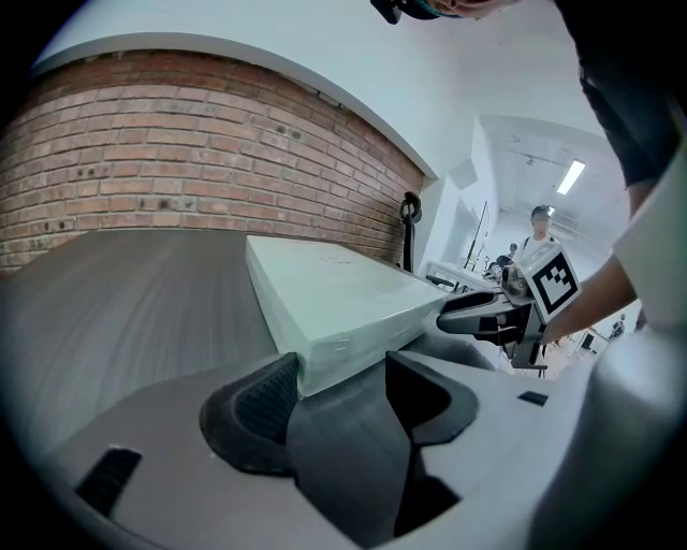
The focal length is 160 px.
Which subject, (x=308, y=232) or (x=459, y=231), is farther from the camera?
(x=459, y=231)

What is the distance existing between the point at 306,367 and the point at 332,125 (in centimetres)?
92.2

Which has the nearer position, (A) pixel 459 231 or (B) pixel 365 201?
(B) pixel 365 201

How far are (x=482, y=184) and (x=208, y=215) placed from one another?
3441mm

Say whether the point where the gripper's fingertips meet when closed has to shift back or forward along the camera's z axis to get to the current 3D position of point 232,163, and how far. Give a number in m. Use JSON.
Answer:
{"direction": "forward", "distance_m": 0.351}

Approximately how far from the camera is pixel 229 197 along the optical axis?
505mm

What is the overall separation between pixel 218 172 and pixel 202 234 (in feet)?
0.787

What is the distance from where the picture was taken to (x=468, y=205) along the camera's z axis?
70.74 inches

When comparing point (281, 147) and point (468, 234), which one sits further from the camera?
point (468, 234)

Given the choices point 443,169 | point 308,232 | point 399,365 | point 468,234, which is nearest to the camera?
point 399,365

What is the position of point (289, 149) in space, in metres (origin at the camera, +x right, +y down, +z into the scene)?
(-0.232, -0.520, 0.560)

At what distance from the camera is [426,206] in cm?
118.2

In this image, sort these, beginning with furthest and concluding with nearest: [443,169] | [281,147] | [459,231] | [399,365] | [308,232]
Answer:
[459,231], [443,169], [308,232], [281,147], [399,365]

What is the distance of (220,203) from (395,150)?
3.436 ft

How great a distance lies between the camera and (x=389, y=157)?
0.885 metres

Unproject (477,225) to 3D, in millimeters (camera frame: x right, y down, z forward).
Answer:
(2310, -854, 2302)

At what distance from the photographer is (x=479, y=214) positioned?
2.243 meters

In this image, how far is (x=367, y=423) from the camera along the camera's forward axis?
0.352ft

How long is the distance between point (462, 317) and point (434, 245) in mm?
1315

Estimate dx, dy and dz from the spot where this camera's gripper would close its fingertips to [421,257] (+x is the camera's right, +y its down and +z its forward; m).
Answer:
(0.611, -0.188, 1.124)

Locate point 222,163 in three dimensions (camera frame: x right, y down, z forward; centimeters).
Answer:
(-44.5, -40.2, 43.9)

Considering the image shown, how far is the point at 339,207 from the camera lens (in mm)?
831

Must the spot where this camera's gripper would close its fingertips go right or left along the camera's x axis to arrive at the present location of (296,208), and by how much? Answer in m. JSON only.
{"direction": "left", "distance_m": 0.227}

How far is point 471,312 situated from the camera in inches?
6.38

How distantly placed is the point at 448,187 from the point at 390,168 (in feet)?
1.904

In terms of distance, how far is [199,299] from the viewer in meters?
0.177

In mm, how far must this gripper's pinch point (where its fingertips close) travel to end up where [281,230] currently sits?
699
